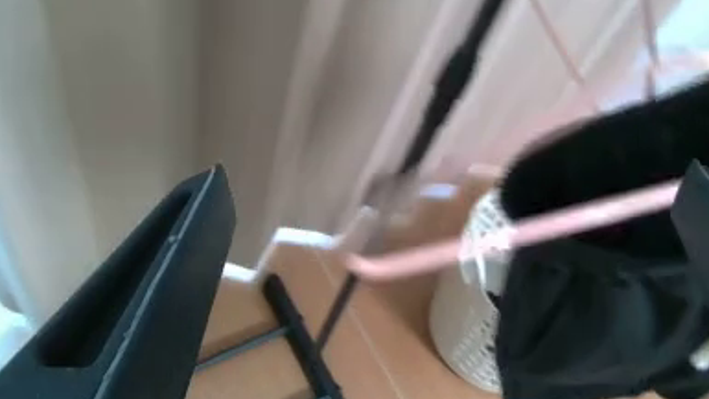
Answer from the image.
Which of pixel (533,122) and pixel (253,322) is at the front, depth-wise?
Pixel (253,322)
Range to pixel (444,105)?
0.63 metres
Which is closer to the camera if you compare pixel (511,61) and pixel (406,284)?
Pixel (511,61)
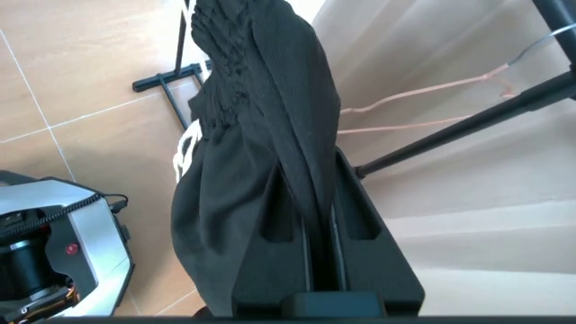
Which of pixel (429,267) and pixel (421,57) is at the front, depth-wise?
Pixel (421,57)
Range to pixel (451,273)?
0.79 metres
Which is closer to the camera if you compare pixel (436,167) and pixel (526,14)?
Pixel (526,14)
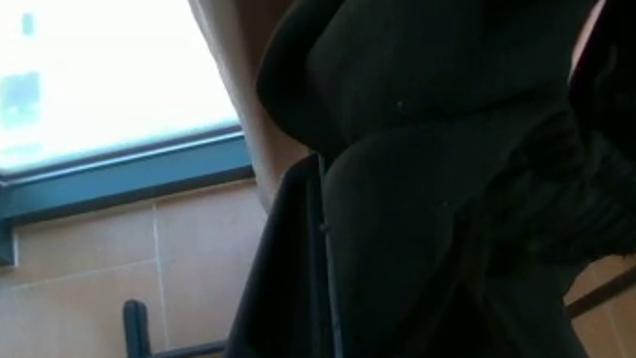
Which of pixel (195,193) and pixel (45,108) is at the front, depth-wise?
Pixel (45,108)
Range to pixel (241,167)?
1.28 metres
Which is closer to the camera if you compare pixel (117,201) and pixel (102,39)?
Pixel (102,39)
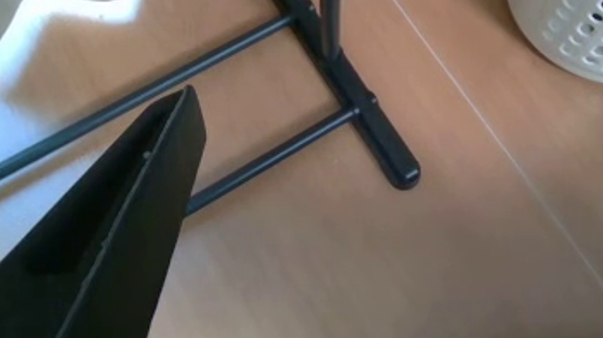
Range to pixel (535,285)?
0.71 metres
